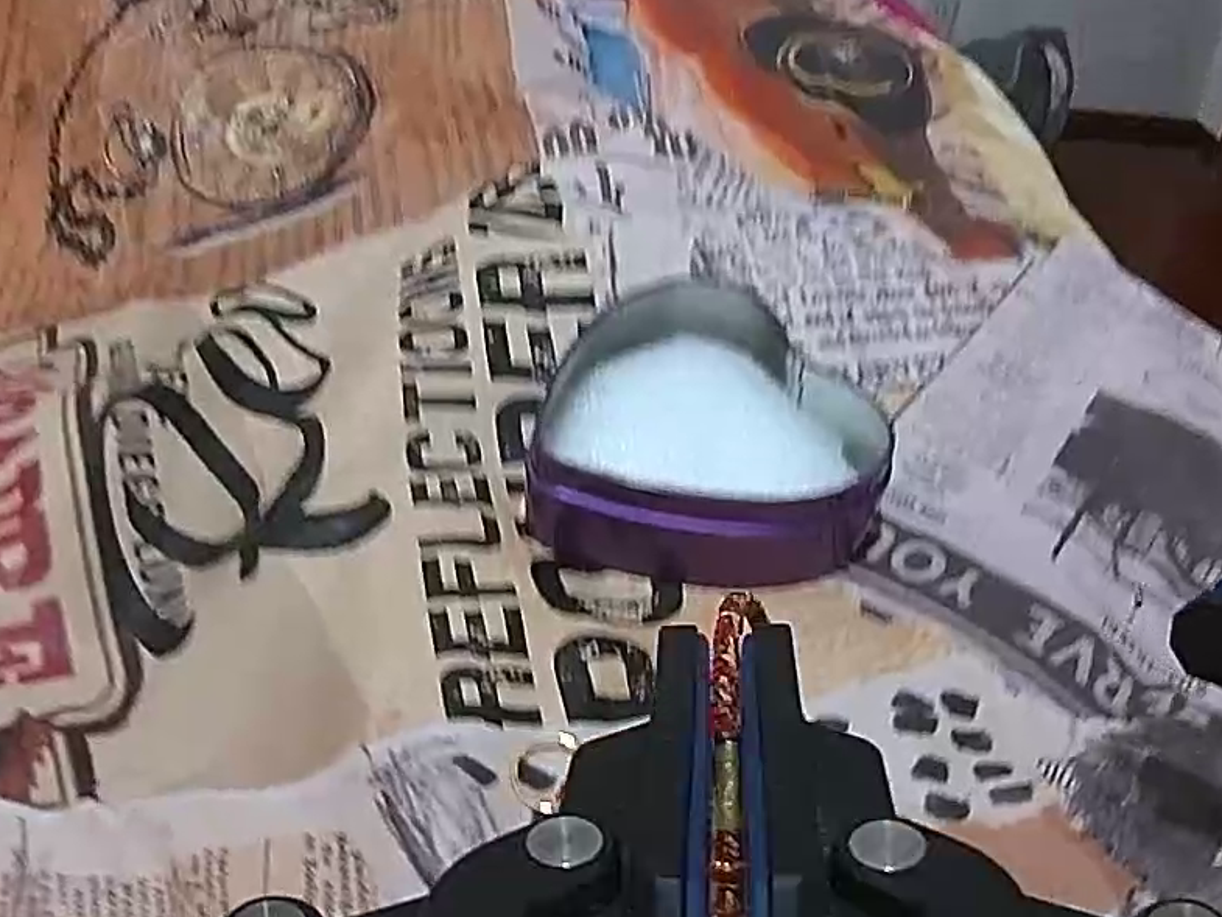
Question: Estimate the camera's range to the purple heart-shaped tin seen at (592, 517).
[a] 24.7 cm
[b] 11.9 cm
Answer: [a] 24.7 cm

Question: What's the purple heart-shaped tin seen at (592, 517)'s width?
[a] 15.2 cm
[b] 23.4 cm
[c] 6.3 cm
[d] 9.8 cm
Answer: [d] 9.8 cm

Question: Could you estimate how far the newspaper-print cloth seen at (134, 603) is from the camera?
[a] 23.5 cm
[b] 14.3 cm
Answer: [a] 23.5 cm

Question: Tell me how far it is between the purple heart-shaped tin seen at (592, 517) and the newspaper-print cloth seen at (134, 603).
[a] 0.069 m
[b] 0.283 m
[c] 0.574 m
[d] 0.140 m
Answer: [d] 0.140 m

